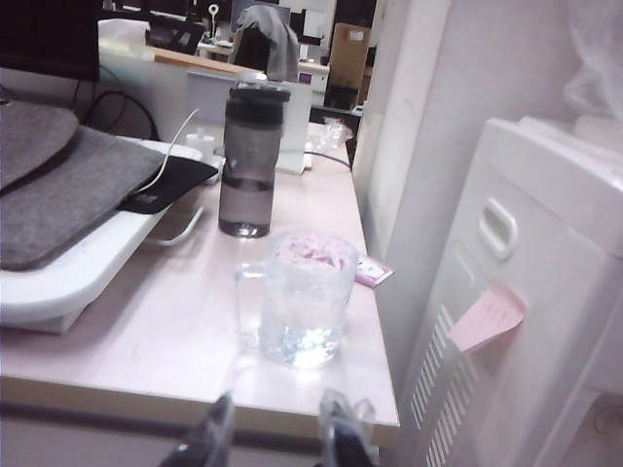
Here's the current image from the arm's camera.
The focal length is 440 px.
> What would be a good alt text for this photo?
A robot gripper faces a clear glass mug on an office desk, with a water bottle behind it and a white appliance to the right.
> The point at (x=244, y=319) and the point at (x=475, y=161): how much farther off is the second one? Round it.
10cm
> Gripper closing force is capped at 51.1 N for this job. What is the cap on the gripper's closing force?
51.1 N
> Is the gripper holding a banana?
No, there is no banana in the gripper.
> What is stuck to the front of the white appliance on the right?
A pink paper note
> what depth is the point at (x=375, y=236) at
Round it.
72cm
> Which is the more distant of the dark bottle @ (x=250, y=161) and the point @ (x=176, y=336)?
The dark bottle
